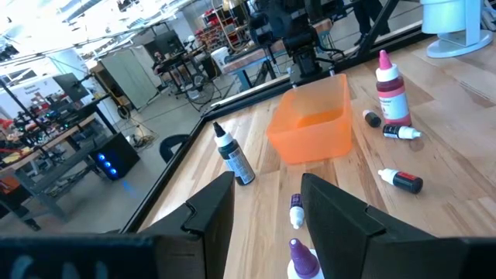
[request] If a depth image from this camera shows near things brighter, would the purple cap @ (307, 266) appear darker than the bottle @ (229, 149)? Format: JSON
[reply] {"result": "no"}
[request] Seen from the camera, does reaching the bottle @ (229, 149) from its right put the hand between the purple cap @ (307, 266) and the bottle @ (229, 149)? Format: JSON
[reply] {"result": "yes"}
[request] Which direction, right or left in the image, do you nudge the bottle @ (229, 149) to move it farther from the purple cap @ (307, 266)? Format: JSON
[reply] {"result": "left"}
